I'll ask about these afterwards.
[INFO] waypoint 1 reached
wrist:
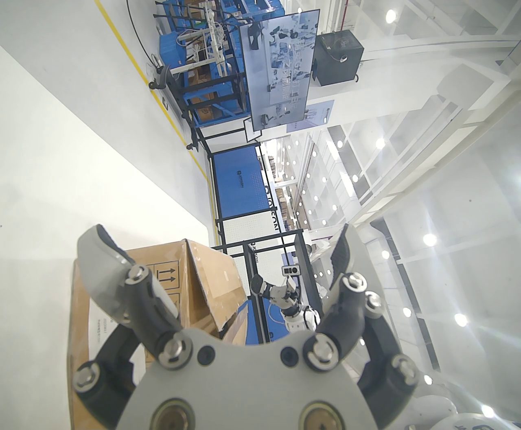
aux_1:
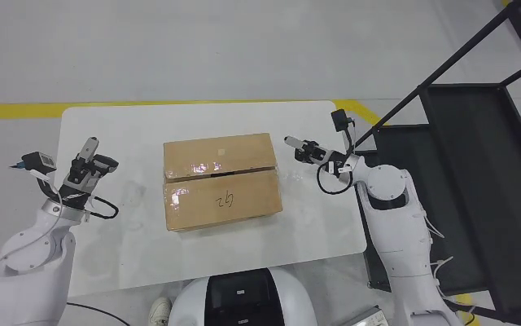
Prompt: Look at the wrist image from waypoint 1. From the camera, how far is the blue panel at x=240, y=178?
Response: 12.0 feet

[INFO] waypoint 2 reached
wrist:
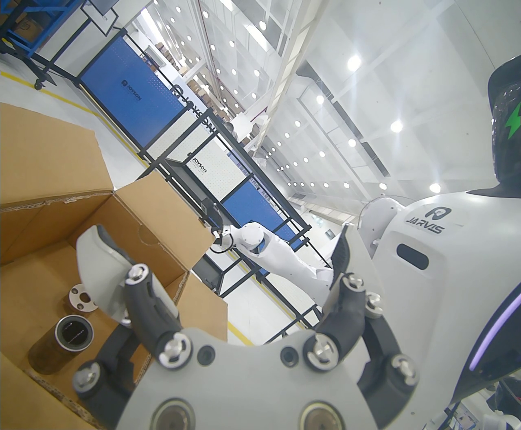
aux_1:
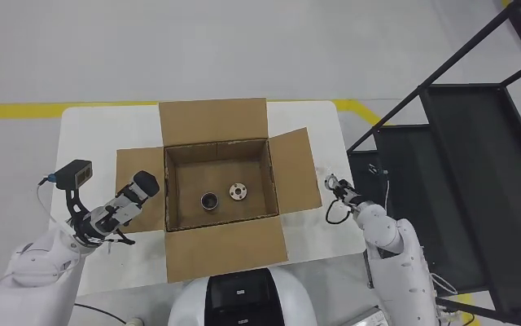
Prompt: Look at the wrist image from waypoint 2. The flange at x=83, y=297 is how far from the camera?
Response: 1.1 feet

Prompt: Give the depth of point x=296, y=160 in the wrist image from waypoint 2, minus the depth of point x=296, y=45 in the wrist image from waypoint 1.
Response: 16.4 feet

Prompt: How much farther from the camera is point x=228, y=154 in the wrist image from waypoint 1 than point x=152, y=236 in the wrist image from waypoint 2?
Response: 11.4 feet

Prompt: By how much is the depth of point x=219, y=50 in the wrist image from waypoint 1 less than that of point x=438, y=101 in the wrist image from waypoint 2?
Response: 5.0 feet

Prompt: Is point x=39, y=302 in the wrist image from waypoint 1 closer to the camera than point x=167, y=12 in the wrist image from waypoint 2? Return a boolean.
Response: True

